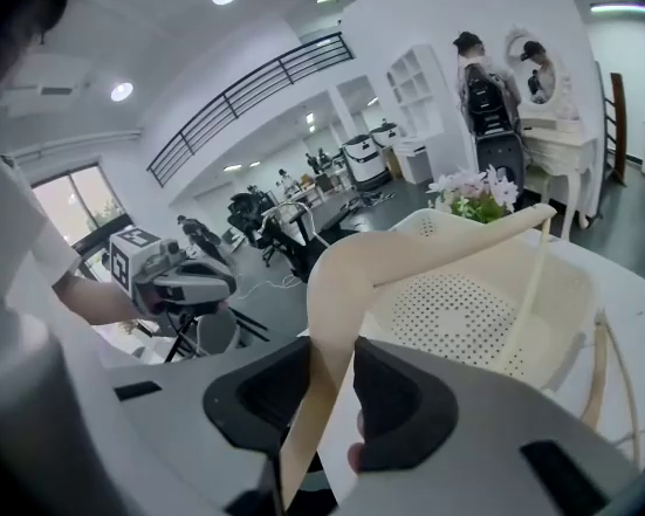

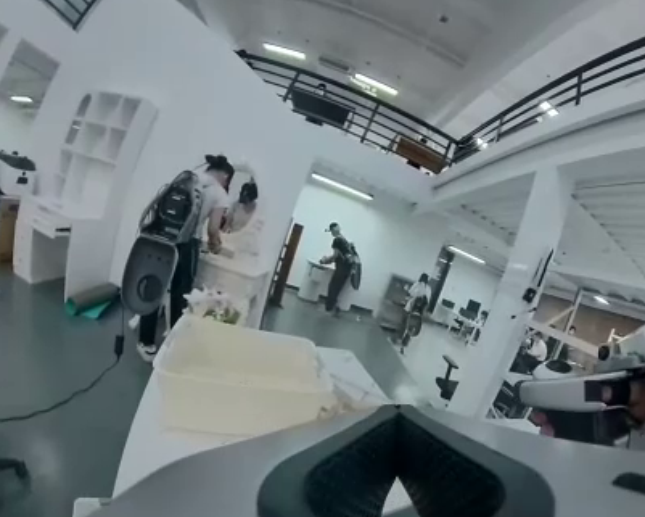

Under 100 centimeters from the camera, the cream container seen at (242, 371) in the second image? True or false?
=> True.
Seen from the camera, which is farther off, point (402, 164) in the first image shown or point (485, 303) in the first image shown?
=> Point (402, 164) in the first image shown.
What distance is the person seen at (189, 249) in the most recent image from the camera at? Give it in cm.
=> 164 centimeters.
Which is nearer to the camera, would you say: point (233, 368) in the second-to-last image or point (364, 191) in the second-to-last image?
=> Point (233, 368) in the second-to-last image.
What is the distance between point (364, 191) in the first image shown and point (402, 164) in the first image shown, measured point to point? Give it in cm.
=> 94 centimeters.
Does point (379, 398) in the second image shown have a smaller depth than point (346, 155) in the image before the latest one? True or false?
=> True.
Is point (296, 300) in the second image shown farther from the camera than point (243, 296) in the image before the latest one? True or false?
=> True.
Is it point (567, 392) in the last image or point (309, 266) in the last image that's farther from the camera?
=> Point (309, 266) in the last image.
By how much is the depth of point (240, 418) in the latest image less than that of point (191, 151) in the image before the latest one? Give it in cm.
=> 296 centimeters.
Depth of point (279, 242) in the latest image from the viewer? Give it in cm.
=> 235 centimeters.
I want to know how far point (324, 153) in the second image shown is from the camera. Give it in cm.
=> 370 centimeters.
